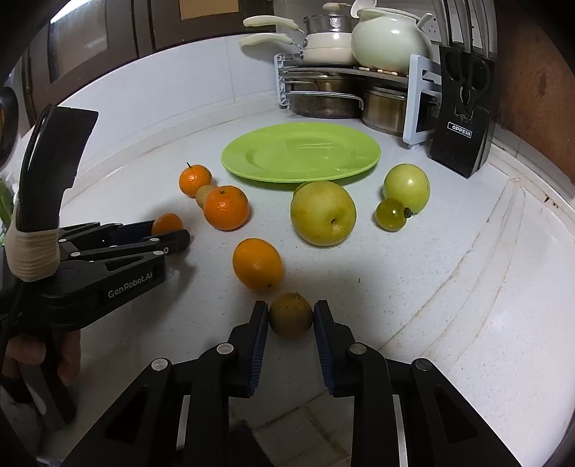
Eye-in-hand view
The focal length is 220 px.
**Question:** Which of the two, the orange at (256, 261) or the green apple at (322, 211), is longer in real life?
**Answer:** The green apple.

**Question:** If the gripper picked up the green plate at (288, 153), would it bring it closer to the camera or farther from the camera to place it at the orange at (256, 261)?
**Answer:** Closer.

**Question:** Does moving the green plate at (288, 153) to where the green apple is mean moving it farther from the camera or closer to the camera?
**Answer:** Closer.

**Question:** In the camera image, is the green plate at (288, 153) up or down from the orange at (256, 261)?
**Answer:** Up.

